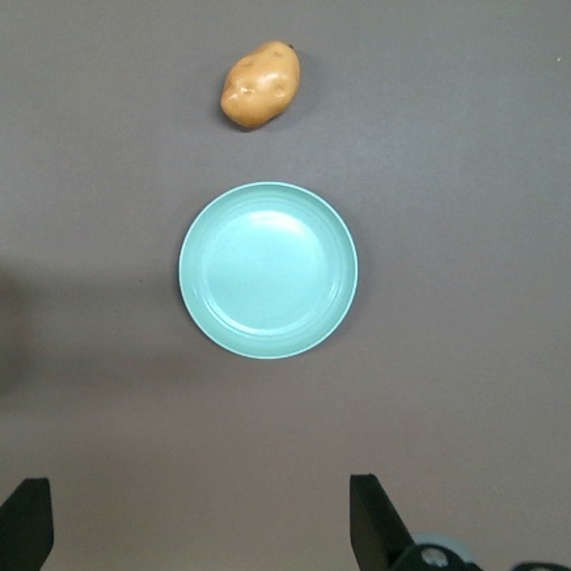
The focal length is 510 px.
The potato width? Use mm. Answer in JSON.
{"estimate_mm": 89}
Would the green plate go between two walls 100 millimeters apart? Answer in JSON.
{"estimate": false}
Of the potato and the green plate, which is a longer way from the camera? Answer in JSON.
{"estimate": "green plate"}
